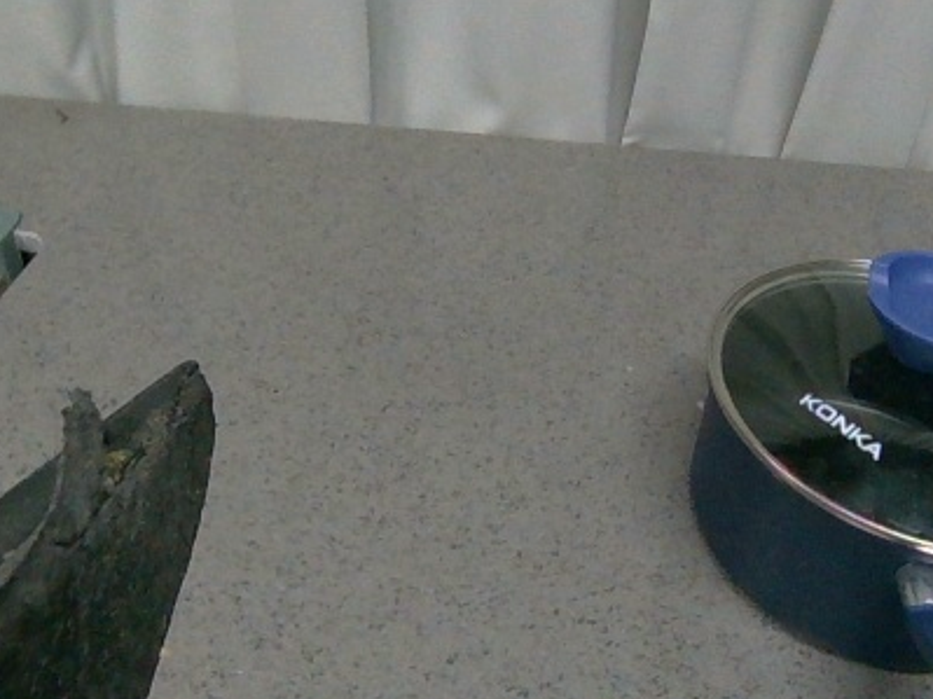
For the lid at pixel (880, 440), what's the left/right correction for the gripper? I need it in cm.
13.3 cm to the right
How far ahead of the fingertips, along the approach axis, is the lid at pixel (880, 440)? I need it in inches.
around 7.4 in
